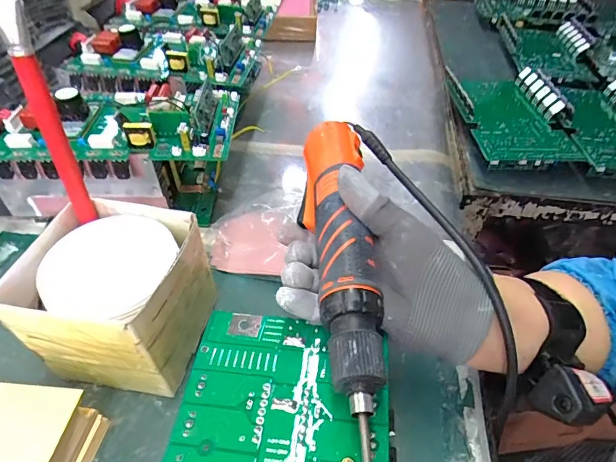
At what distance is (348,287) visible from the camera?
248mm

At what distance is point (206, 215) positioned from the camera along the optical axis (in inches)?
18.75

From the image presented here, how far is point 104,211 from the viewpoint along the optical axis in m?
0.34

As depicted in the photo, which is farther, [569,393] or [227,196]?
[227,196]

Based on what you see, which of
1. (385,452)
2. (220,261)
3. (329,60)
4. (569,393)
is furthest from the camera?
(329,60)

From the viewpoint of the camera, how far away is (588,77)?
2.362 ft

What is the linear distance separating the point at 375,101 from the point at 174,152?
0.36 meters

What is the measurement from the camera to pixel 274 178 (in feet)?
1.74

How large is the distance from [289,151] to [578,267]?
0.36 m

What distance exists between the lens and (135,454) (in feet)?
1.02

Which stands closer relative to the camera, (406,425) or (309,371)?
(309,371)

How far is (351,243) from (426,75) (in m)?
0.60

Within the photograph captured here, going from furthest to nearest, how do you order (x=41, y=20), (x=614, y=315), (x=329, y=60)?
(x=329, y=60)
(x=41, y=20)
(x=614, y=315)

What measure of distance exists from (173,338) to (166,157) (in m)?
0.18

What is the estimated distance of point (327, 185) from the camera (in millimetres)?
308

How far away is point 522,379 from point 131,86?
20.90 inches

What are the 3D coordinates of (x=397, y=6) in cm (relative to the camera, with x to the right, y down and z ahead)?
(22.3, -55.7, 103.1)

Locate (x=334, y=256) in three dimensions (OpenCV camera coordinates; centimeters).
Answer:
(1.7, 1.7, 26.6)

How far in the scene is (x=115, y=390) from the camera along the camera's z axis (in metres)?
0.34

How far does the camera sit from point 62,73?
21.18 inches

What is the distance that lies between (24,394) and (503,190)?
0.53 metres

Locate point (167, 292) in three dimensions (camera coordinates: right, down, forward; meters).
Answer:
(-0.098, 0.043, 0.294)

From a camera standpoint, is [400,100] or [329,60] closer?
[400,100]
